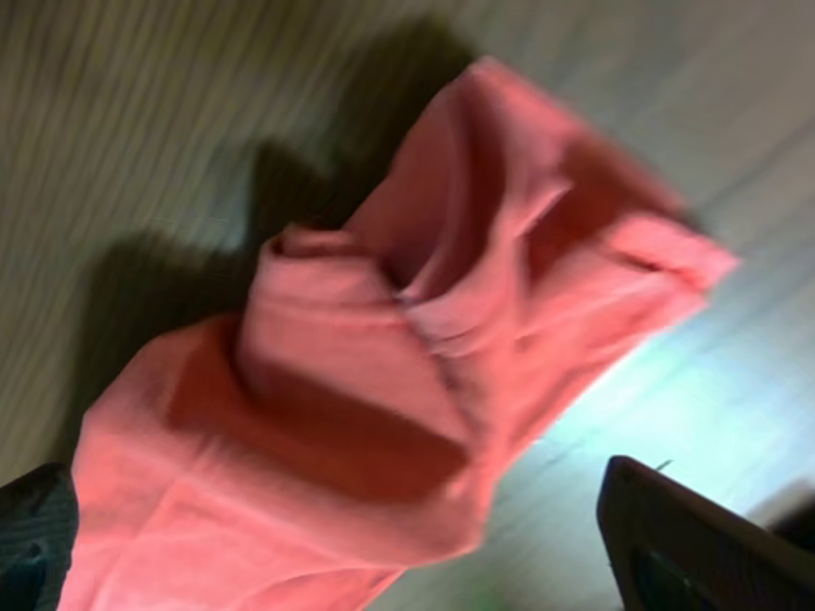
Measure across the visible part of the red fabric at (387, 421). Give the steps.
Physical span ≈ 9.5 cm
Opposite edges: (258, 272), (482, 531)
Span in pixels = √((482 − 258)² + (531 − 272)²) = 342 px
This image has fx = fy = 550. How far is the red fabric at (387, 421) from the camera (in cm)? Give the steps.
Distance = focal length × physical span ÷ span in pixels = 550 × 9.5 ÷ 342 = 15.3 cm
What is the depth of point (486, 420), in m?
0.151
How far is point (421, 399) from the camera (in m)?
0.151
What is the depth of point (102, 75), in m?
0.145
